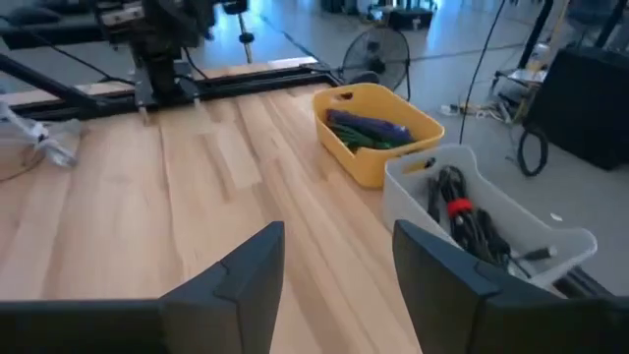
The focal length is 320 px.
### Can you measure point <566, 128> to point <233, 195>?
(a) 9310 mm
(b) 3787 mm
(c) 5938 mm
(d) 2415 mm
(d) 2415 mm

### Find the distance between point <566, 128> and the camera.
(a) 3617 mm
(b) 2059 mm
(b) 2059 mm

### What's the range from the camera to point <428, 324>?
(a) 155 mm
(b) 82 mm
(c) 43 mm
(b) 82 mm

